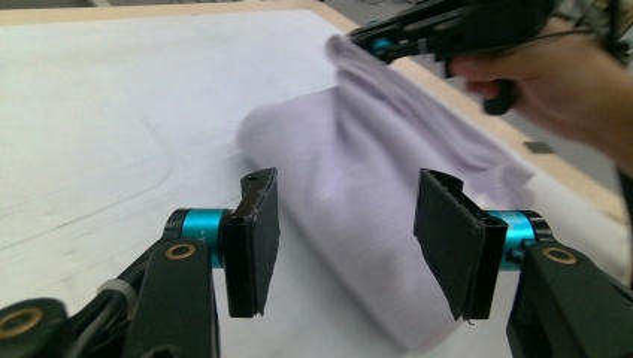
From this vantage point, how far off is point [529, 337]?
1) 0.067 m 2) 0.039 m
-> 1
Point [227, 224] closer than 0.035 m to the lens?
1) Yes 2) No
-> 2
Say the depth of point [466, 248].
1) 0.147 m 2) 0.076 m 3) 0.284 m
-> 2
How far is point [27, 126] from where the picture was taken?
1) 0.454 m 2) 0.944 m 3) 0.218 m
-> 3
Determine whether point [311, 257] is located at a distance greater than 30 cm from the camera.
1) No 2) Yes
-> 1
